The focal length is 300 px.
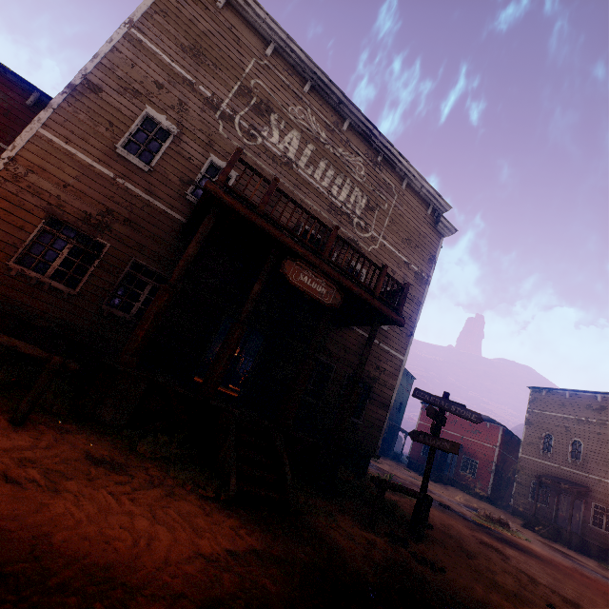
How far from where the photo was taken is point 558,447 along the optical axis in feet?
79.9

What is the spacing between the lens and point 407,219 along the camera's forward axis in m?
13.8

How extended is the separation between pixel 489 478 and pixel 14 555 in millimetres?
34347

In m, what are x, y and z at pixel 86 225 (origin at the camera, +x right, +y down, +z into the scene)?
(-5.53, -1.99, 7.71)

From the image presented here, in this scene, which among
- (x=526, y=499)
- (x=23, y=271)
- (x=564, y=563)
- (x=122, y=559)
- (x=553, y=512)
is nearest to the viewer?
(x=122, y=559)

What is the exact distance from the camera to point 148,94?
866cm

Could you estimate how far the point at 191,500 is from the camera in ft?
12.8

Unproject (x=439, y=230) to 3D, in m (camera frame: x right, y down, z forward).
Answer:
(6.57, -3.60, 14.86)

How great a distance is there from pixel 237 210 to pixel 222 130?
5.06 m

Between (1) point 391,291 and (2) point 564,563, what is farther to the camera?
(2) point 564,563

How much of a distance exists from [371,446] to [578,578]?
8192mm

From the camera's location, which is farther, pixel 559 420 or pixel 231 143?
pixel 559 420

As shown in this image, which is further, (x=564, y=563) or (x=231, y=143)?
(x=564, y=563)

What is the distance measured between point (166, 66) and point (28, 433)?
33.1 ft

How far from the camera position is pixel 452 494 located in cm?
2300

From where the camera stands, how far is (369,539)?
17.7ft

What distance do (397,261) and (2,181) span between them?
1267cm

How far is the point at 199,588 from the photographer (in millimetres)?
2457

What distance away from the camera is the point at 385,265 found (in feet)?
28.0

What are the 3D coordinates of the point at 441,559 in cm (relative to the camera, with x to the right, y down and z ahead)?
(265, 497, 592)

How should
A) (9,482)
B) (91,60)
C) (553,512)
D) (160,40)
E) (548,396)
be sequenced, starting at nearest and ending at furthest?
(9,482) < (91,60) < (160,40) < (553,512) < (548,396)

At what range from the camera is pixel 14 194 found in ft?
23.2

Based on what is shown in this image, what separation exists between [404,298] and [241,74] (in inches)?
359
